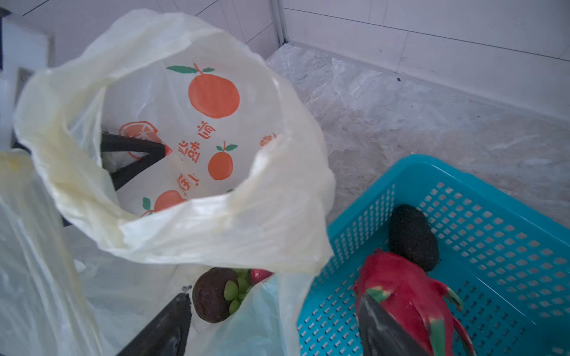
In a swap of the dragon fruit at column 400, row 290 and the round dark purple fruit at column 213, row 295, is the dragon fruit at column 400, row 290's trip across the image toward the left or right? left
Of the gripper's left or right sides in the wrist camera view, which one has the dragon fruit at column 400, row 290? right
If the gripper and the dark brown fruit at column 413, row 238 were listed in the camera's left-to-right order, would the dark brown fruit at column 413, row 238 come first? no
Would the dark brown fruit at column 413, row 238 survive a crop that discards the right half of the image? no
